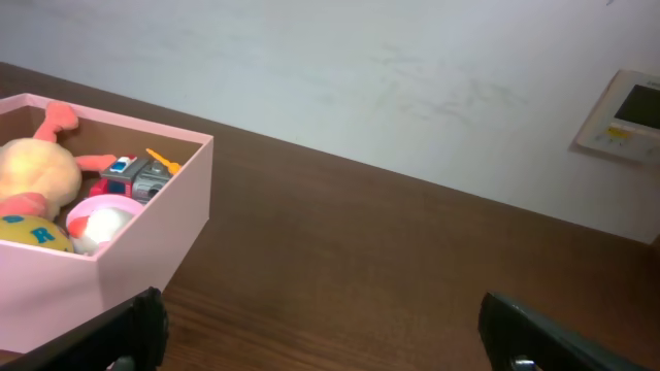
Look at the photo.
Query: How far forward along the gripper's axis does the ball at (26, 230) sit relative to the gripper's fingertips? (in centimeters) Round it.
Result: In the pointing direction, the distance still to close between the jaws and the ball at (26, 230) is 11 centimeters.
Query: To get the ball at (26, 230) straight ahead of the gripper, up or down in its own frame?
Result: For pointing at the ball at (26, 230), the required vertical shift in the end effector's frame is down.
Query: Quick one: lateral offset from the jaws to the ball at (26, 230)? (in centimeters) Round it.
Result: Centering the tool tip on the ball at (26, 230) calls for a sideways translation of 20 centimeters to the left.
